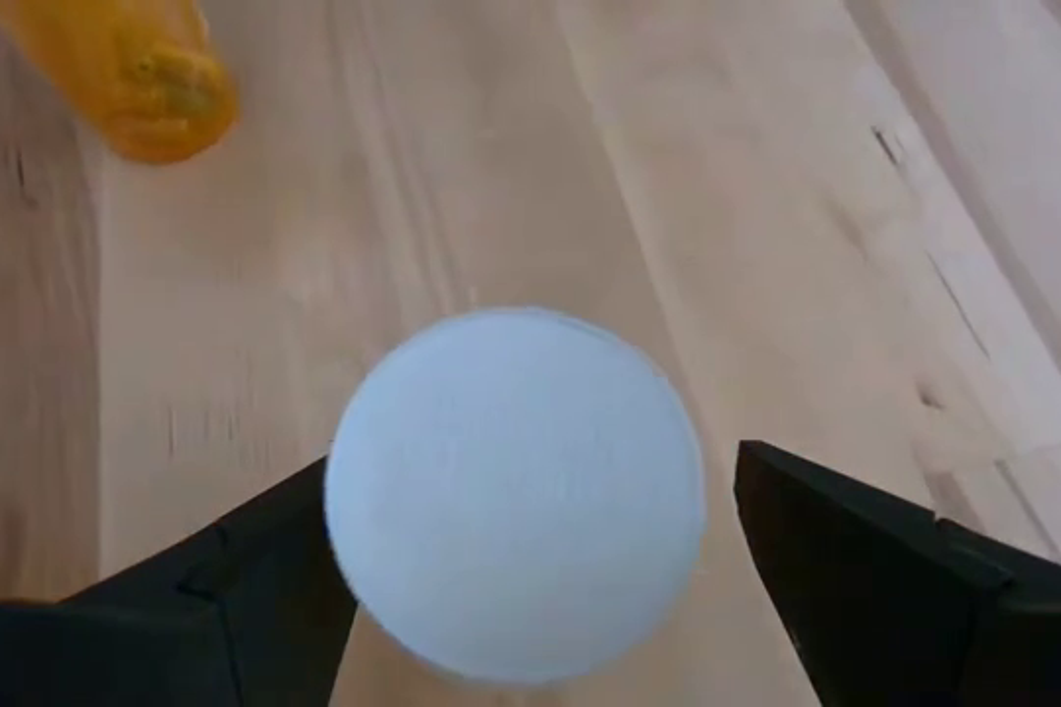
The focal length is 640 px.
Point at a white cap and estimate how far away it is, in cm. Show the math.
Location: (515, 482)
Edges: (325, 497), (704, 497)
Size in the image = 704 - 325 = 379 px
Real size ≈ 4.4 cm
Distance from the camera = focal length * real size / size in the image = 640 * 4.4 / 379 = 7.4 cm
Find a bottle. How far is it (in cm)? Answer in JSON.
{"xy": [122, 52], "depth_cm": 14.0}
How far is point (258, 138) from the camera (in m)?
0.175
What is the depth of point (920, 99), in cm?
18.2
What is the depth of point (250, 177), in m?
0.170
